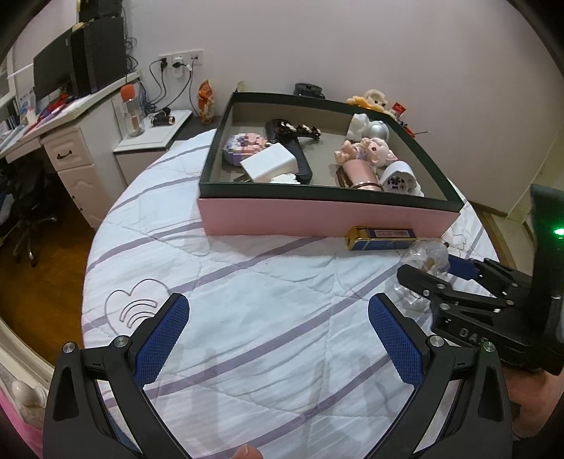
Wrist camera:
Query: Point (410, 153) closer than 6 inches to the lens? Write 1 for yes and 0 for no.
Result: 0
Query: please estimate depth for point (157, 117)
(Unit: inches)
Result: roughly 32.7 inches
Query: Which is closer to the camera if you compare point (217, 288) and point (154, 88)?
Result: point (217, 288)
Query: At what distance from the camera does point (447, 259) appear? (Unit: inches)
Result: roughly 6.3 inches
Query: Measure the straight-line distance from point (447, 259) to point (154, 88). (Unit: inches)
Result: roughly 52.2 inches
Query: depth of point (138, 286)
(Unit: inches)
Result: roughly 5.8 inches
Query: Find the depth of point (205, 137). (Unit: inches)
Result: roughly 11.5 inches
